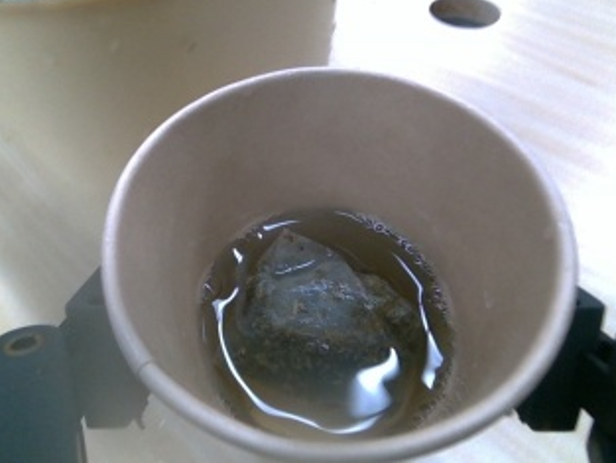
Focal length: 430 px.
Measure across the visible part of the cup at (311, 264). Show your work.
Physical size ≈ 7.2 cm
Endpoints: (103, 264), (575, 264)
Apparent size = 575 - 103 = 472 px
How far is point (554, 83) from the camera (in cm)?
25.6
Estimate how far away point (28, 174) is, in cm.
23.9
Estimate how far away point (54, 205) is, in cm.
22.4
